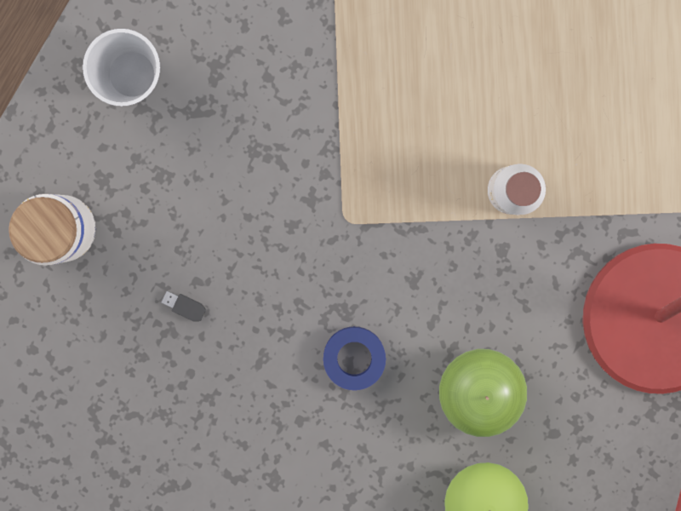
**Question:** Is the bottle small enough across to fit a 0.02 m opening? Yes or no?
**Answer:** no

**Question:** Estimate how far from the lens the USB stick is. Report lengths in meters.
**Answer:** 1.6

**Question:** Can you tell whether the cup is broader than 0.2 m? Yes or no?
**Answer:** no

**Question:** what is distance of the cup to the camera
Report lengths in meters.
**Answer:** 1.6

**Question:** At what distance from the camera does the bottle appear, in meters?
**Answer:** 1.5

**Question:** The jar — depth, in meters?
**Answer:** 1.5

